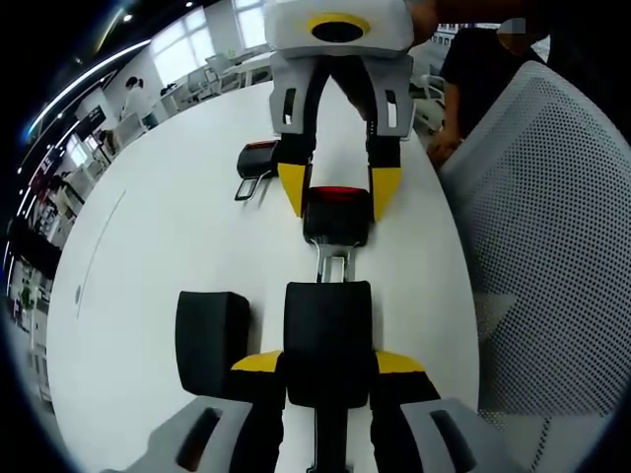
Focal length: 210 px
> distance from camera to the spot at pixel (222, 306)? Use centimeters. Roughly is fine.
Roughly 12 centimeters
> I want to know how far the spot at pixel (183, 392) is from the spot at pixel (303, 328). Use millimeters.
Roughly 135 millimeters
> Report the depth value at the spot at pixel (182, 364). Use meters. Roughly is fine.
Roughly 0.10 meters
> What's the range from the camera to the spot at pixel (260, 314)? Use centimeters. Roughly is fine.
Roughly 15 centimeters
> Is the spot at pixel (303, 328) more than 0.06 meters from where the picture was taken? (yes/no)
Yes
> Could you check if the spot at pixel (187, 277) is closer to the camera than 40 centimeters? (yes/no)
Yes
